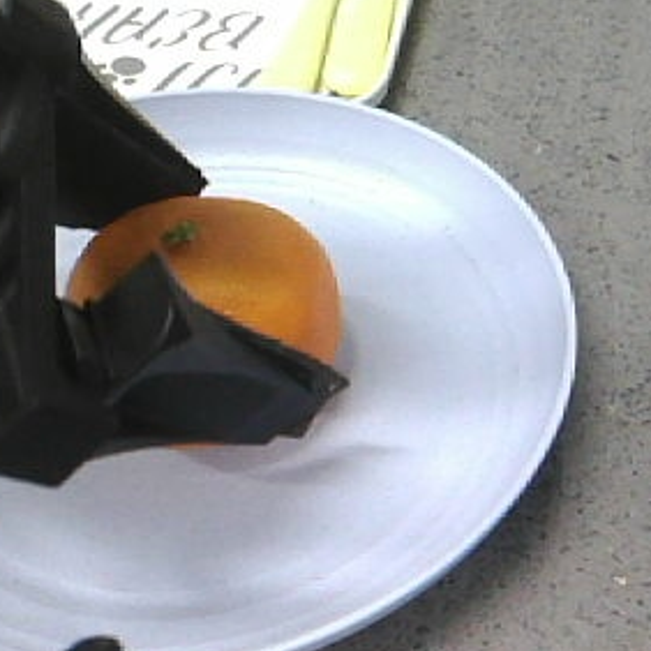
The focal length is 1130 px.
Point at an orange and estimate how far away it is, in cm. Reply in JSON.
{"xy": [238, 252], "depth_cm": 31.0}
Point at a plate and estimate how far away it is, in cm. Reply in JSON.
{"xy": [229, 562], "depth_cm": 30.9}
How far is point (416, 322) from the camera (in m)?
0.364
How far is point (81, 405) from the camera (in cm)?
22.8
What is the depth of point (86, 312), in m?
0.255
